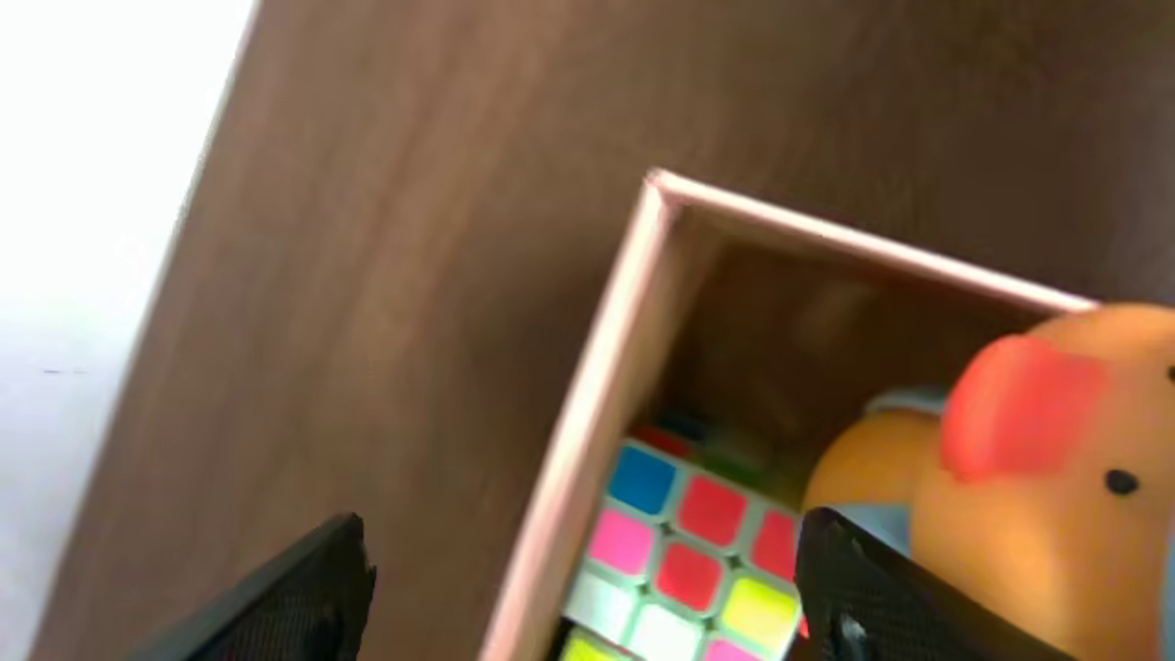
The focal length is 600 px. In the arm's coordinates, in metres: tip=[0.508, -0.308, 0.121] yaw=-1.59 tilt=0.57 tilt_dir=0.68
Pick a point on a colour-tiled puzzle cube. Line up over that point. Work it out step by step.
Colour-tiled puzzle cube: at (683, 590)
Spot straight below the gripper: (679, 454)
Error right in the picture ≈ 0.003 m
Error up in the picture ≈ -0.035 m
Picture right, in the arm's axes = (cos(yaw), sin(yaw)) = (cos(-1.59), sin(-1.59)) = (-0.019, -1.000)
Picture up, in the arm's axes = (-sin(yaw), cos(yaw)) = (1.000, -0.019)
Move = error right · picture right + error up · picture up = 0.003 · (-0.019, -1.000) + (-0.035) · (1.000, -0.019) = (-0.035, -0.002) m
Goal = tip + move = (0.508, -0.308) + (-0.035, -0.002) = (0.473, -0.310) m
Distance to move = √((-0.035)² + (-0.002)²) = 0.035 m
Lined up to begin with (within 0.02 m)? 0.035 ≥ 0.02, so no
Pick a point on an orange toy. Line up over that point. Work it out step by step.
Orange toy: at (1041, 505)
Spot straight below the gripper: (679, 454)
Error right in the picture ≈ 0.060 m
Error up in the picture ≈ 0.015 m (measured in the arm's xy plane; from this camera angle, the point appears below the landing spot)
Picture right, in the arm's axes = (cos(yaw), sin(yaw)) = (cos(-1.59), sin(-1.59)) = (-0.019, -1.000)
Picture up, in the arm's axes = (-sin(yaw), cos(yaw)) = (1.000, -0.019)
Move = error right · picture right + error up · picture up = 0.060 · (-0.019, -1.000) + 0.015 · (1.000, -0.019) = (0.014, -0.060) m
Goal = tip + move = (0.508, -0.308) + (0.014, -0.060) = (0.522, -0.368) m
Distance to move = √(0.014² + (-0.060)²) = 0.062 m
Lined up to begin with (within 0.02 m)? 0.062 ≥ 0.02, so no
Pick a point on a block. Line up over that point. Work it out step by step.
Block: at (643, 478)
Spot straight below the gripper: (679, 454)
Error right in the picture ≈ -0.009 m
Error up in the picture ≈ -0.007 m
Picture right, in the arm's axes = (cos(yaw), sin(yaw)) = (cos(-1.59), sin(-1.59)) = (-0.019, -1.000)
Picture up, in the arm's axes = (-sin(yaw), cos(yaw)) = (1.000, -0.019)
Move = error right · picture right + error up · picture up = -0.009 · (-0.019, -1.000) + (-0.007) · (1.000, -0.019) = (-0.007, 0.009) m
Goal = tip + move = (0.508, -0.308) + (-0.007, 0.009) = (0.501, -0.299) m
Distance to move = √((-0.007)² + 0.009²) = 0.011 m
Lined up to begin with (within 0.02 m)? 0.011 < 0.02, so yes
